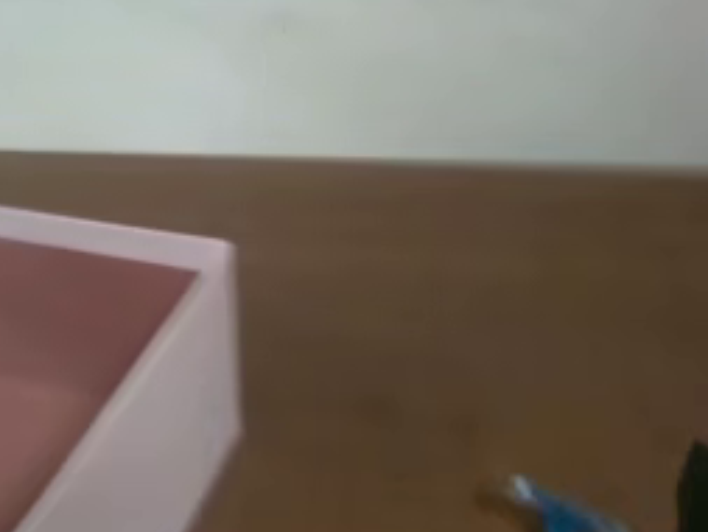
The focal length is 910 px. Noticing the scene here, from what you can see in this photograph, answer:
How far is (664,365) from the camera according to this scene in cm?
45.0

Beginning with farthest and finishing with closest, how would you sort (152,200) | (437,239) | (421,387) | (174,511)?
(152,200) > (437,239) > (421,387) > (174,511)

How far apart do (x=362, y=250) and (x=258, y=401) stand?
5.70 inches

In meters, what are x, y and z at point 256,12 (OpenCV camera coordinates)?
(-0.065, -0.168, 0.589)

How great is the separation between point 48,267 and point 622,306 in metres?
0.289

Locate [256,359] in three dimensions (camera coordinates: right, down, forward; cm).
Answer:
(-4.8, 4.4, 43.9)

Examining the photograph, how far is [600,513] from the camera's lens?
0.367 m

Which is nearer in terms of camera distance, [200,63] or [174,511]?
[174,511]

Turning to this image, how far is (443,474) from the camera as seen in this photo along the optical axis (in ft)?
1.254

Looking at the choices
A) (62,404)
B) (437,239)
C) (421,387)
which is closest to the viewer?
(62,404)

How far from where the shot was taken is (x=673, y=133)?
62.7 cm

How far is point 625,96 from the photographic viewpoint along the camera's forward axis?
615 millimetres

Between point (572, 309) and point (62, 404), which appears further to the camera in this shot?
point (572, 309)

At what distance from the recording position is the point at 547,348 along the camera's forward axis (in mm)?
459

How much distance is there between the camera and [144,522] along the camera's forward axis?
30.2 cm

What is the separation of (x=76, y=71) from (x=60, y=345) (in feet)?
0.947

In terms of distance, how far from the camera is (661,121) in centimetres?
62.3

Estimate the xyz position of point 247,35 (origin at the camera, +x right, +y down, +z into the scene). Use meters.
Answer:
(-0.072, -0.155, 0.597)

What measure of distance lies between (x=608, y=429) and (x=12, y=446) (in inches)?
9.85

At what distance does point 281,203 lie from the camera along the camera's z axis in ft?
1.914

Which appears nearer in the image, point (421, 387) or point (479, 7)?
point (421, 387)

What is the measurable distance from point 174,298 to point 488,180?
0.307 meters

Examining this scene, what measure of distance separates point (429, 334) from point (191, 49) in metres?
0.270
